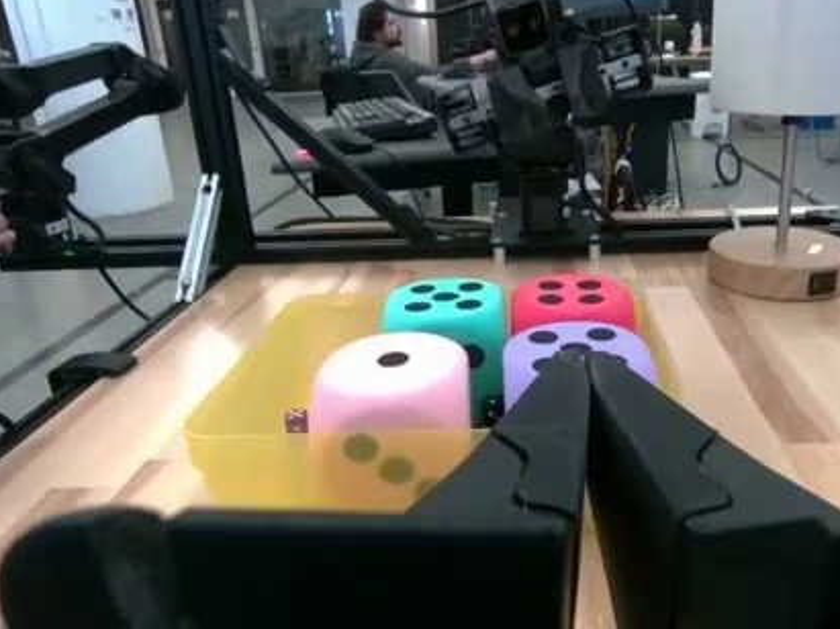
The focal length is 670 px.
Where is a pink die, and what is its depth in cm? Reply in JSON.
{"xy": [393, 376], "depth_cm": 33.8}
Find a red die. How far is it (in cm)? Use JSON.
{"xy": [556, 299], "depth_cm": 43.1}
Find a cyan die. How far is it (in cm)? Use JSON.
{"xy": [452, 309], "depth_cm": 41.6}
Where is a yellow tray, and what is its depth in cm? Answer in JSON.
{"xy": [358, 472], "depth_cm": 32.7}
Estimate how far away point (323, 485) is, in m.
0.330
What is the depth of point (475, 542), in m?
0.035
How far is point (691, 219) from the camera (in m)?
0.813
